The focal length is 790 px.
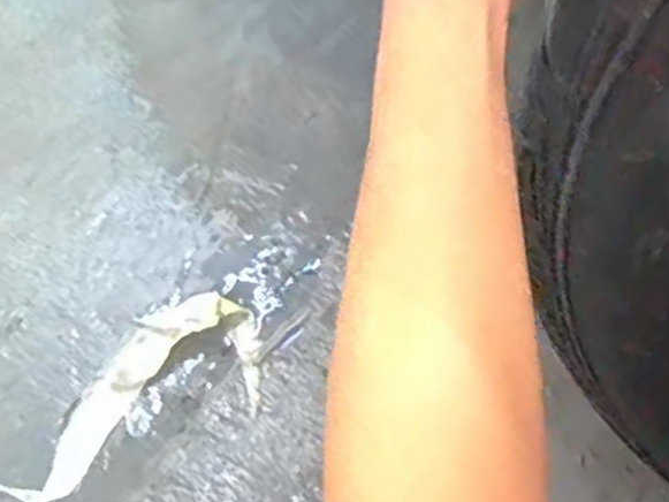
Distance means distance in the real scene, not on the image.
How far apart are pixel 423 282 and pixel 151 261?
21.96 inches

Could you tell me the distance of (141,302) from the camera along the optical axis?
758 mm

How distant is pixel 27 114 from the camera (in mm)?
871

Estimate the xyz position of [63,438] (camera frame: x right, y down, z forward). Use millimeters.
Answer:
(-235, 163, 685)

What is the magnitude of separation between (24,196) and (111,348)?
0.665 ft

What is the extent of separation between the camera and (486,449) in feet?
0.836

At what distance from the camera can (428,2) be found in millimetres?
276

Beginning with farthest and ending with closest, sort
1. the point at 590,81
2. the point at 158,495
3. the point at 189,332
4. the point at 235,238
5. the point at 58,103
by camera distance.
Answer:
the point at 58,103
the point at 235,238
the point at 189,332
the point at 158,495
the point at 590,81

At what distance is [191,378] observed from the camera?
0.712 m

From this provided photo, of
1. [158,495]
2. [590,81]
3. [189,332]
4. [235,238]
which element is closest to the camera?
[590,81]

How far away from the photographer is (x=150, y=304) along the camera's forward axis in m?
0.755

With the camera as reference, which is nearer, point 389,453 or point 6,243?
point 389,453

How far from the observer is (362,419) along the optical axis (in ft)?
0.862

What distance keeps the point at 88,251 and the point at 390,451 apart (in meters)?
0.594

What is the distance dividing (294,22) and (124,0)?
22.2cm

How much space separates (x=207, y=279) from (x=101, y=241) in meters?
0.117

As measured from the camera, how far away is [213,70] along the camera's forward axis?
91.4 cm

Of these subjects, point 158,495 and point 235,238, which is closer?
point 158,495

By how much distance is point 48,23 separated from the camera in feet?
3.153

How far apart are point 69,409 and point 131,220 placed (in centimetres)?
20.1

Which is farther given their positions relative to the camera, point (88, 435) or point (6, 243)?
point (6, 243)

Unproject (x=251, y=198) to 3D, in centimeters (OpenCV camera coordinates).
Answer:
(-8.6, -5.4, 82.3)

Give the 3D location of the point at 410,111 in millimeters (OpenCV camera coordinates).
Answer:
(26, -48, 275)
